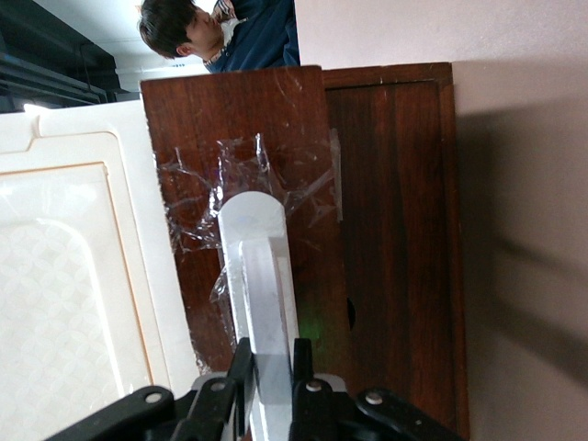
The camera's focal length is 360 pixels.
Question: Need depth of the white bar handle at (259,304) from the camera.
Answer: 14.0 centimetres

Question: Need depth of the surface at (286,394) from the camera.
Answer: 14.2 centimetres

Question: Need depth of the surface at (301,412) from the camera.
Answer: 9.7 centimetres

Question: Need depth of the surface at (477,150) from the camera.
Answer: 24.6 centimetres

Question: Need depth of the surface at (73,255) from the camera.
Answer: 24.4 centimetres

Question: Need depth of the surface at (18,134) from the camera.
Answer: 22.3 centimetres

